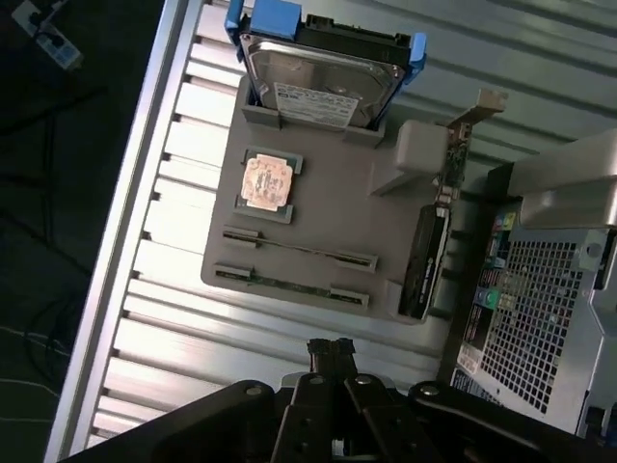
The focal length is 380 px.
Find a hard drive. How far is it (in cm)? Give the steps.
Location: (320, 71)
Opposite edges: (238, 48), (401, 87)
Apparent span = sqrt((401 - 238)^2 + (87 - 48)^2) = 168 px
Real span: about 10.5 cm
Depth = focal length * real span / apparent span = 380 * 10.5 / 168 = 23.8 cm
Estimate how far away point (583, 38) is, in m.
0.375
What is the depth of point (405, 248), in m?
0.360
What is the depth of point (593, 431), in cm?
20.6
